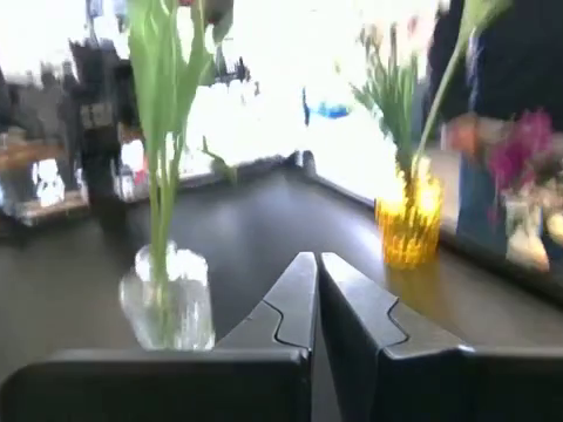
Of the point at (82, 266) and the point at (210, 346), which has the smaller depth?
Answer: The point at (210, 346)
Which is nearest the camera out of the point at (43, 324) and the point at (63, 270)?
Answer: The point at (43, 324)
Which of the point at (158, 246) and the point at (294, 203) is the camera farther from?
Answer: The point at (294, 203)
how far is it the point at (294, 203) to the point at (63, 270)
(in cm)
Answer: 33.2 centimeters
please estimate depth for the point at (6, 368)
(in cm)
Answer: 34.6 centimeters
The point at (82, 266) and the point at (43, 324): distance in cm?
Answer: 11.5 centimeters
